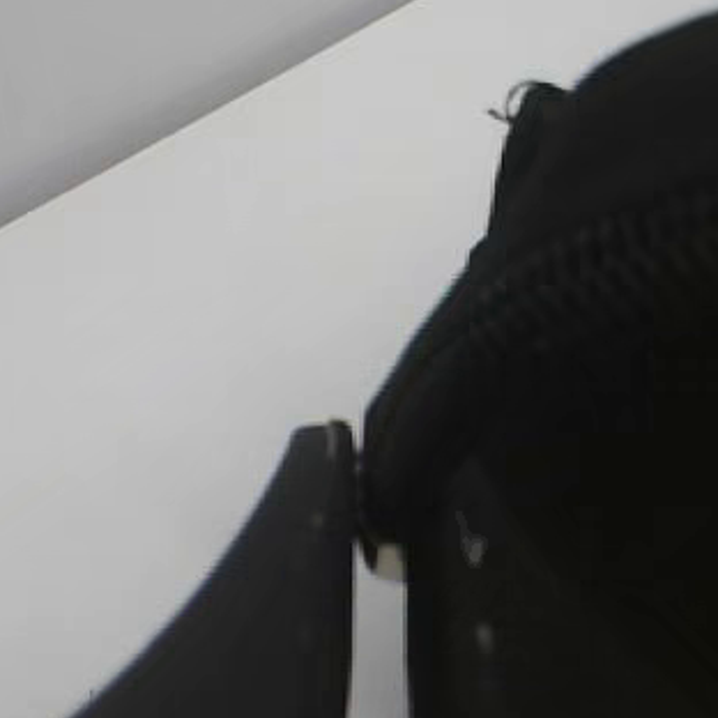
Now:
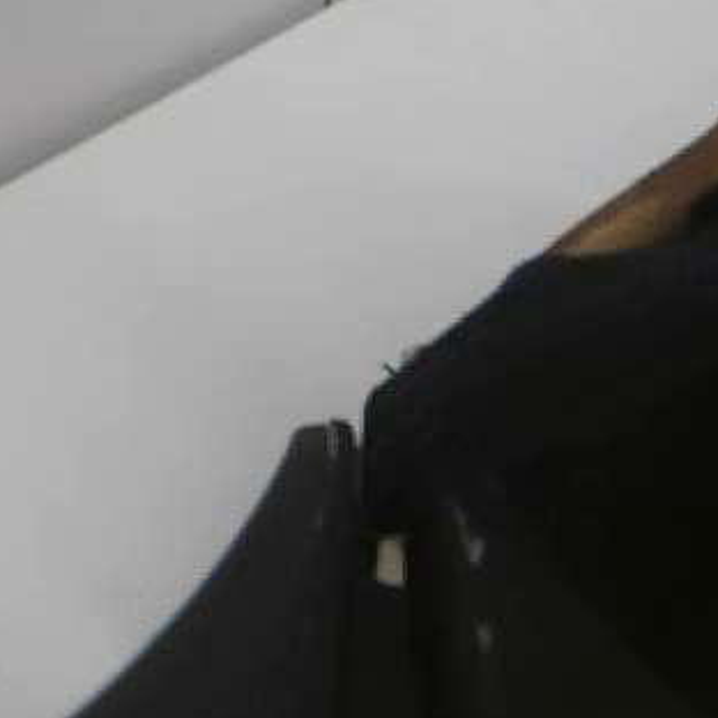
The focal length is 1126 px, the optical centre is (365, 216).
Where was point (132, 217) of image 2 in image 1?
[227, 201]
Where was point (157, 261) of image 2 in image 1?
[256, 245]
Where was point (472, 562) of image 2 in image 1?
on the gripper
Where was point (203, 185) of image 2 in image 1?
[303, 167]
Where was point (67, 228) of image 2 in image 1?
[159, 215]
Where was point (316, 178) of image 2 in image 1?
[426, 157]
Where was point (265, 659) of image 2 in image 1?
on the gripper
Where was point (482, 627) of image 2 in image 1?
on the gripper
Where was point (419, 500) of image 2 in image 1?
on the gripper
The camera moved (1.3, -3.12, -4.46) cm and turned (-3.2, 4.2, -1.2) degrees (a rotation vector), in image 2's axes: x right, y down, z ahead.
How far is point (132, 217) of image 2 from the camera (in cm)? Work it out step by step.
Same point in image 1: (227, 201)
Lens distortion: small
With the camera's turn undone = (227, 201) rotated by (3.2, -4.2, 1.2) degrees = (143, 134)
Shift in y = 134 - 217 = -83 px
Pixels from centre = 134 - 216 = -82 px
Depth = (focal length · move down - pixels from centre · move ahead) / shift = (1126 · (-3.12) - (-82) · (-4.46)) / (-83) = (-3513.12 - 365.72) / (-83) = -3878.84 / (-83) = 46.7 cm
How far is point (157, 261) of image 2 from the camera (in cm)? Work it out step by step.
Same point in image 1: (256, 245)
Lens distortion: small
With the camera's turn undone = (256, 245) rotated by (3.2, -4.2, 1.2) degrees = (172, 179)
Shift in y = 179 - 261 = -82 px
Pixels from centre = 179 - 216 = -37 px
Depth = (focal length · move down - pixels from centre · move ahead) / shift = (1126 · (-3.12) - (-37) · (-4.46)) / (-82) = (-3513.12 - 165.02) / (-82) = -3678.14 / (-82) = 44.9 cm
